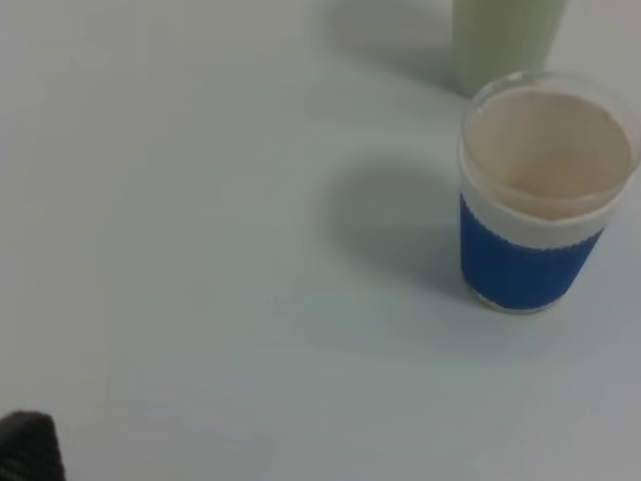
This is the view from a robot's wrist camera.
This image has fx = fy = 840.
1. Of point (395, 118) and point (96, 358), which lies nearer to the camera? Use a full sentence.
Of point (395, 118) and point (96, 358), the one in front from the camera's view is point (96, 358).
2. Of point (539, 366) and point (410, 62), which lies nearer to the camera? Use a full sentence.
Of point (539, 366) and point (410, 62), the one in front from the camera's view is point (539, 366).
